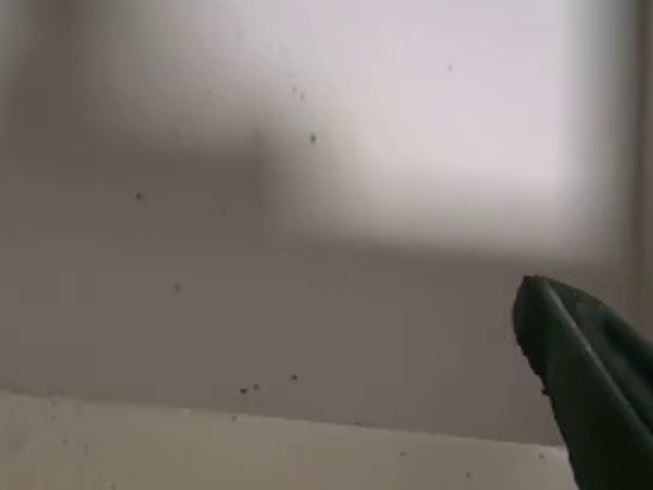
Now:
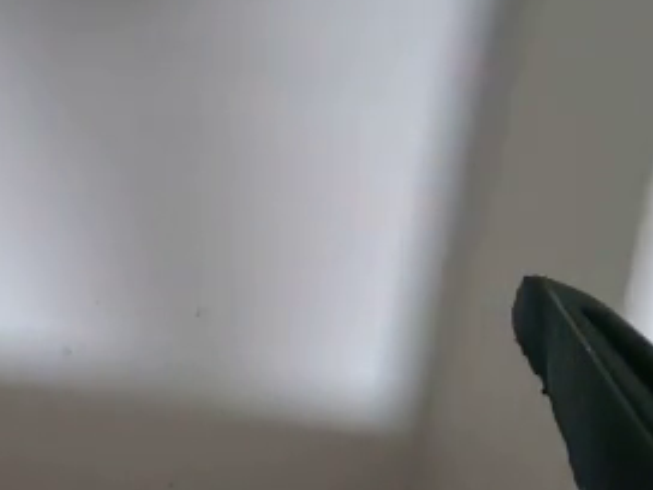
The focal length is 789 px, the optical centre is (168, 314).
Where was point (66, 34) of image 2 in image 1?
[53, 319]
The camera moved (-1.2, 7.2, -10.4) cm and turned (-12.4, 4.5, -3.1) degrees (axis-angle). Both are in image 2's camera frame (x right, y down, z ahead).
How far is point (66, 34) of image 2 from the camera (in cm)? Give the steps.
In image 1: (53, 319)
Lens distortion: small
With the camera's turn undone = (53, 319) rotated by (12.4, -4.5, 3.1) degrees = (-10, 136)
Shift in y = 136 − 34 = 102 px
Pixels from centre = 136 − 314 = -178 px
Depth = (focal length × move down − pixels from centre × move ahead) ÷ shift = (789 × 7.2 − (-178) × (-10.4)) ÷ 102 = (5680.8 − 1851.2) ÷ 102 = 3829.6 ÷ 102 = 37.5 cm
